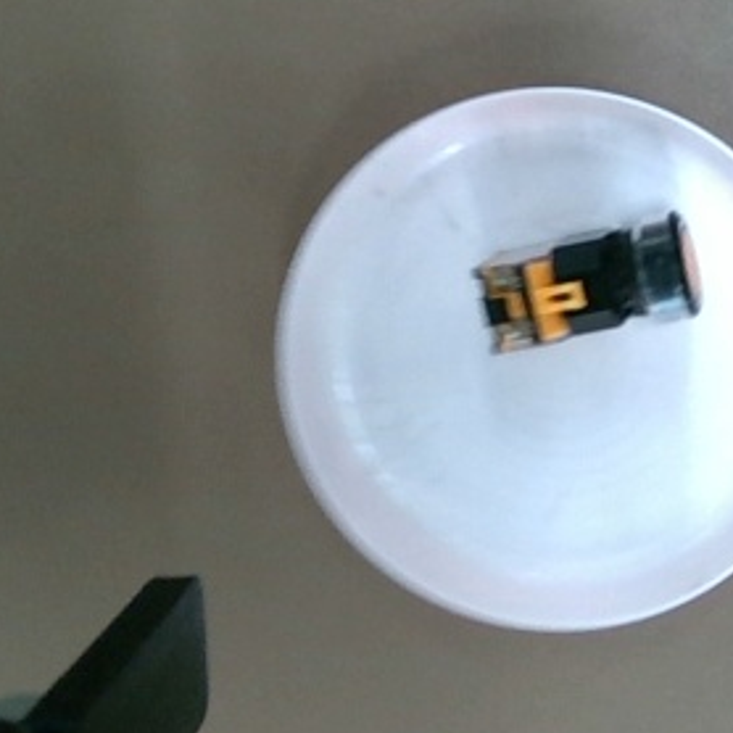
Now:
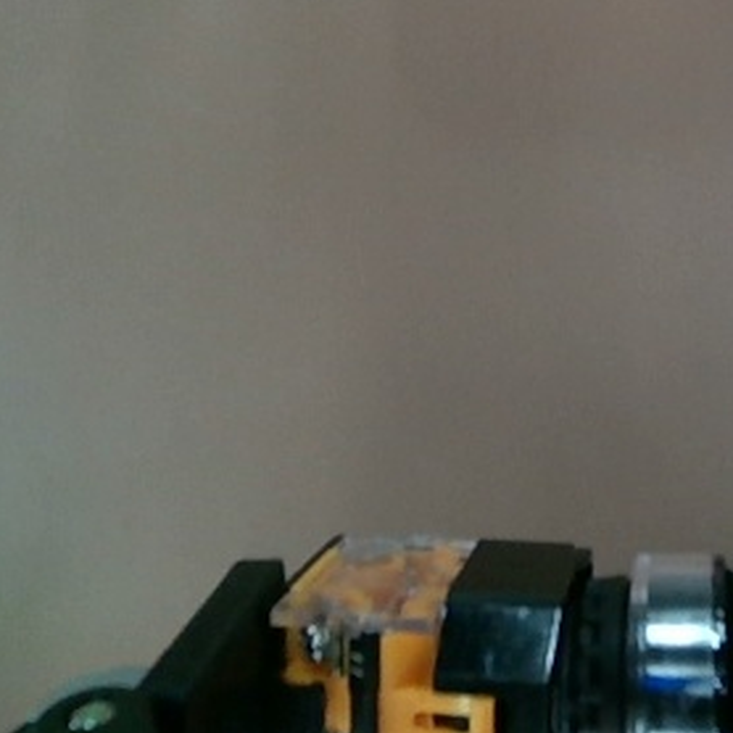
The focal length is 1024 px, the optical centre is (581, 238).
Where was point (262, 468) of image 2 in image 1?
out of view
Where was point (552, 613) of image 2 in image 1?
moved
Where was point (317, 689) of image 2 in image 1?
moved
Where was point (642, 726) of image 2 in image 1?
moved
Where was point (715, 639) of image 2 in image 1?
moved
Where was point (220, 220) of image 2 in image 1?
out of view
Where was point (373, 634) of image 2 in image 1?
moved
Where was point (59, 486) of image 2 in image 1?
out of view
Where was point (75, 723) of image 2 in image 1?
on the gripper
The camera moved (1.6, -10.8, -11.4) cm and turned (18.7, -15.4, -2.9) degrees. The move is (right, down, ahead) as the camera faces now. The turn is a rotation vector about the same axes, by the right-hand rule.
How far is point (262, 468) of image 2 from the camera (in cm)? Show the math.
Match in image 1: out of view, so can't triangulate
Estimated depth: about 53.8 cm
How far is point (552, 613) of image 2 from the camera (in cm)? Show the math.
Match in image 1: it moved, so can't triangulate
Estimated depth: about 13.7 cm
